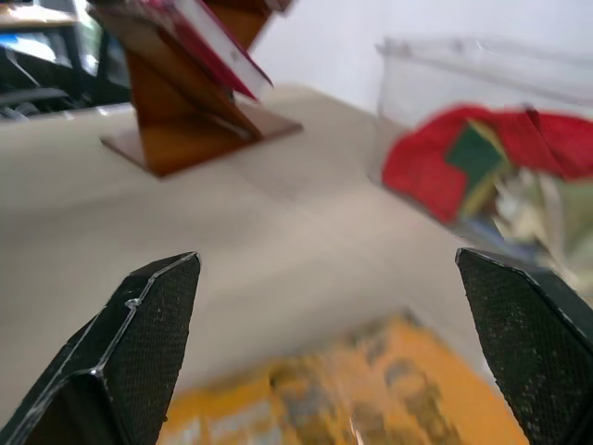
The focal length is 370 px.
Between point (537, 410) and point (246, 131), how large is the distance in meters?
0.573

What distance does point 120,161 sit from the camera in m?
0.510

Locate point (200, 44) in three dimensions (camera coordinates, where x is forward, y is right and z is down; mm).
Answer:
(403, -99, -195)

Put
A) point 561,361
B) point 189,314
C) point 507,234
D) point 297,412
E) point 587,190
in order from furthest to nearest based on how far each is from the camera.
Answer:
point 507,234 → point 587,190 → point 297,412 → point 189,314 → point 561,361

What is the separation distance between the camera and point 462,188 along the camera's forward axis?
0.409m

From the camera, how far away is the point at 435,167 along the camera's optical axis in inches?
16.89

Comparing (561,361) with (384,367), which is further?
(384,367)

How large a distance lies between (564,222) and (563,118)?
9.6 centimetres

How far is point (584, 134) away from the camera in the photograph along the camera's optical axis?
0.315 meters

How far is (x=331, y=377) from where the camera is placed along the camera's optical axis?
0.772 feet

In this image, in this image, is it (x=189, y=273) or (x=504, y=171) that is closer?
(x=189, y=273)

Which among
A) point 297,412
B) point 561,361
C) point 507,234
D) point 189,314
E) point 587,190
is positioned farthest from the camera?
point 507,234

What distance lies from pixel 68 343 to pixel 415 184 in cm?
44.6

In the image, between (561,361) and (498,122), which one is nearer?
(561,361)

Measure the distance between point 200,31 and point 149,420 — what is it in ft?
1.302

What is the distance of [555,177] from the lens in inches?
13.26

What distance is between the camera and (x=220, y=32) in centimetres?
39.2

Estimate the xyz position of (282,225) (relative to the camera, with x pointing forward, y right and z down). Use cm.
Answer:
(40.6, -0.8, 0.5)

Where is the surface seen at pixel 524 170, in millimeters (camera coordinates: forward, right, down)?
(353, 231, -50)

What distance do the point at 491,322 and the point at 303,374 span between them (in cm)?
17.5

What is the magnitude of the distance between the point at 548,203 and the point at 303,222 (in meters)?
0.245

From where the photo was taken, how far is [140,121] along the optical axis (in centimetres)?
60.8

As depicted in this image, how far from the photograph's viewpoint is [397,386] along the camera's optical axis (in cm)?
23.4
